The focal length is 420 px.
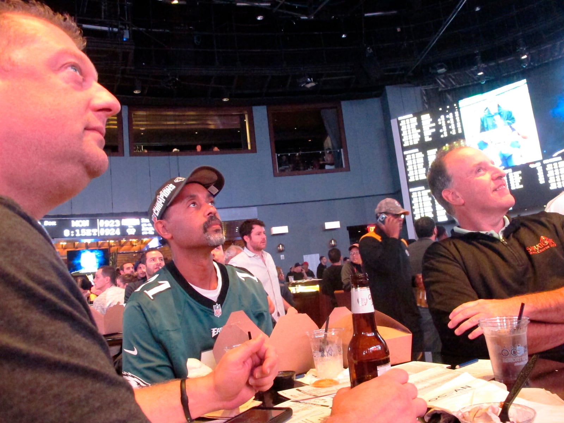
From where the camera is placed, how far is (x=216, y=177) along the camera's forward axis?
83.7 inches

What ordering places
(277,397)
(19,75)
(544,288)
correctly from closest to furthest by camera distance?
(19,75) → (277,397) → (544,288)

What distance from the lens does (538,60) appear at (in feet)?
27.0

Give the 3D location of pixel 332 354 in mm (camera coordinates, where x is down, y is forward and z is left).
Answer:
(434, 1278, -155)

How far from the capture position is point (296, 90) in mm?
10484

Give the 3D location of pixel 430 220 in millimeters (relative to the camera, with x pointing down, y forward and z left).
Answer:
(88, 4102, -1450)

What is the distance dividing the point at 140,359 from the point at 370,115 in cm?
1028

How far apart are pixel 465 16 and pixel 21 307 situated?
10548mm

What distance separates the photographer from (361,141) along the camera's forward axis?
10.8m

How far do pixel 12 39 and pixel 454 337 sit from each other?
1728 mm

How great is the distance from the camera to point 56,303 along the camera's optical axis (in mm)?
479

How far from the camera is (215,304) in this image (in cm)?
169

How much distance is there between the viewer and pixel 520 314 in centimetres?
110

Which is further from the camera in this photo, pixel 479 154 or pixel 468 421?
pixel 479 154

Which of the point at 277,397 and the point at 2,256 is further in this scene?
the point at 277,397

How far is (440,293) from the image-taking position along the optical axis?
1.84 m

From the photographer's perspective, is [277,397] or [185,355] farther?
[185,355]

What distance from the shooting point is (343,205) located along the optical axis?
10.6m

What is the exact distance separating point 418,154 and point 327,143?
384 cm

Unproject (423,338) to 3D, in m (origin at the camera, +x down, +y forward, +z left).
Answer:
(1.11, 3.68, -1.23)

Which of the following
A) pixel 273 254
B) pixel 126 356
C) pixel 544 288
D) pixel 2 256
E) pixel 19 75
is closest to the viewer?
pixel 2 256

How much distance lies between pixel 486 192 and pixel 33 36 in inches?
78.5

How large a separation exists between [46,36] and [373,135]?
1049cm
